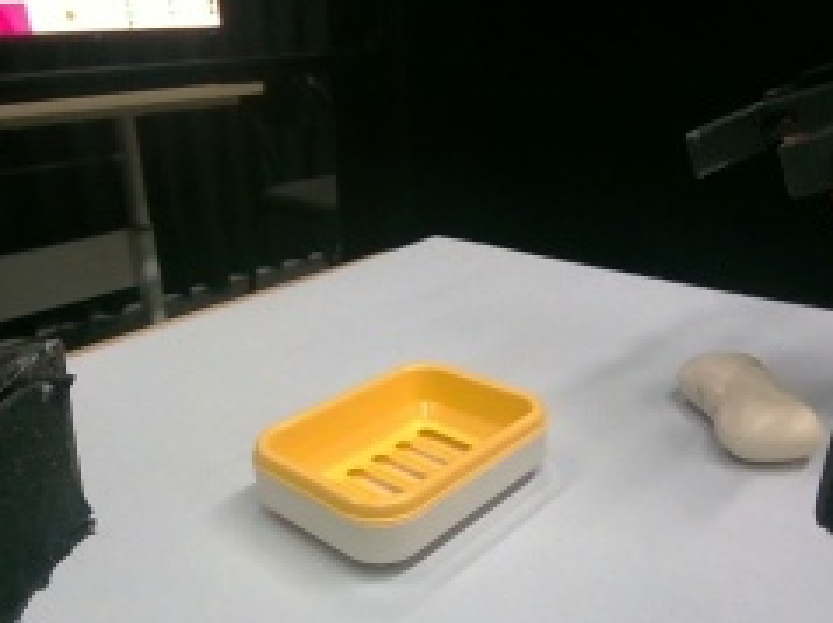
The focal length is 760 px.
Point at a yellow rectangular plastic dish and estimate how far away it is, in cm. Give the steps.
Pixel: (400, 456)
Opposite edges: (285, 517), (535, 400)
Span in the image = sqrt((535 - 285)**2 + (517 - 400)**2) = 276 px
Actual span ~ 13.7 cm
Depth = focal length * actual span / span in the image = 760 * 13.7 / 276 = 37.7 cm
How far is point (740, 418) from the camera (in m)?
0.379
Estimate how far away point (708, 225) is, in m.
0.878
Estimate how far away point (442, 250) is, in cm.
79.6
